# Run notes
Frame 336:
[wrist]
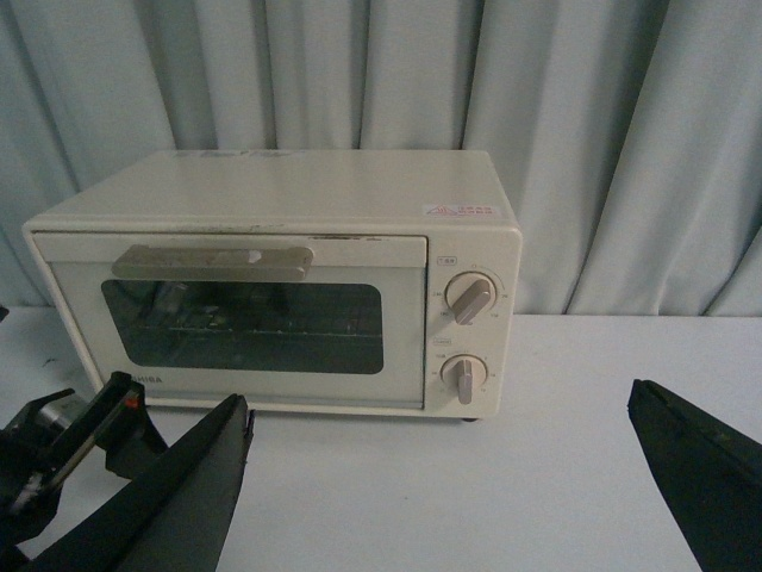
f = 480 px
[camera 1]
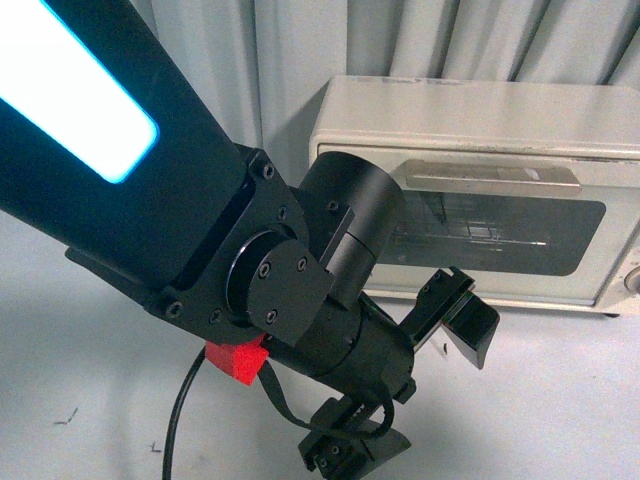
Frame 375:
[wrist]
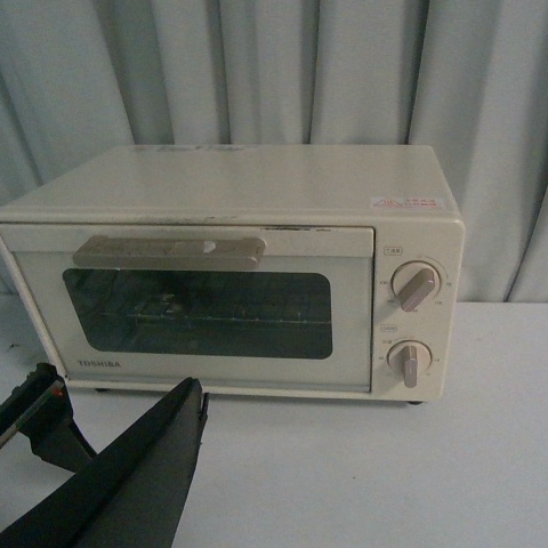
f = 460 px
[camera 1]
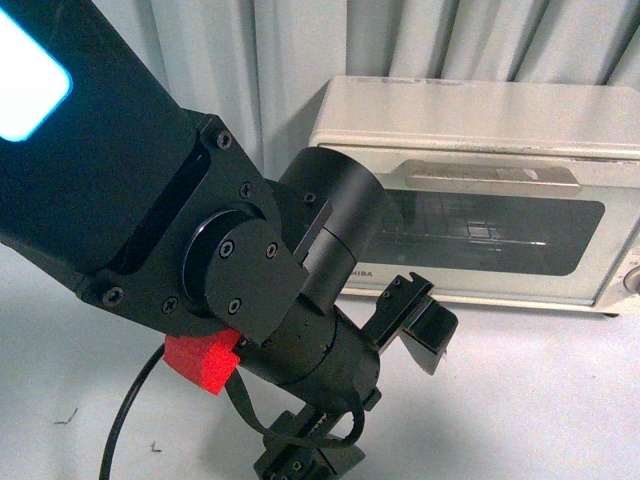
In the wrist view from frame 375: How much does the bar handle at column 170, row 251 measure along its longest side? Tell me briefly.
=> That's around 134mm.
